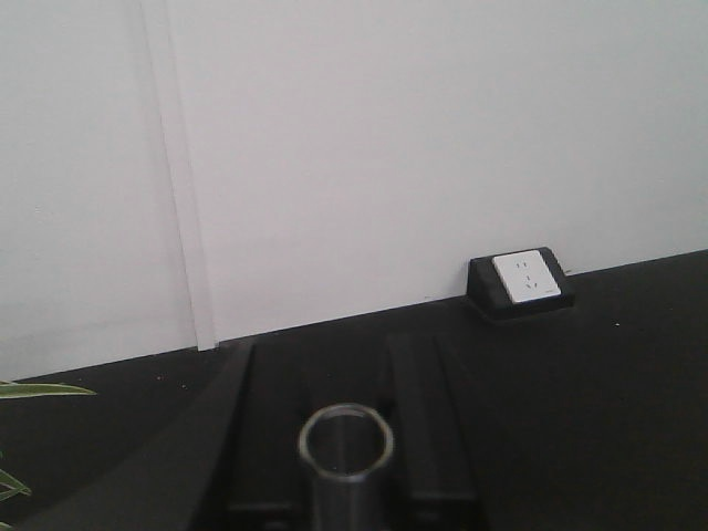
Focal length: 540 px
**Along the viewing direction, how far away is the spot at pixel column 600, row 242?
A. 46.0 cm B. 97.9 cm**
B. 97.9 cm

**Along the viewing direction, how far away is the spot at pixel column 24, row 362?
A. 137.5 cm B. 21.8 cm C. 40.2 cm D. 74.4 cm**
D. 74.4 cm

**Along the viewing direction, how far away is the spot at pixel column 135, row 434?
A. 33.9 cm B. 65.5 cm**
B. 65.5 cm

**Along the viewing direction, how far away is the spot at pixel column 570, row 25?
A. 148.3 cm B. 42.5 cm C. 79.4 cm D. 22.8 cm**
C. 79.4 cm

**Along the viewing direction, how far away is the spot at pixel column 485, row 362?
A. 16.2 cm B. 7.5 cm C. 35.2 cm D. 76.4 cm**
D. 76.4 cm

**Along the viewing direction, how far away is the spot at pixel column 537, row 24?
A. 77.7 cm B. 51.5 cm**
A. 77.7 cm

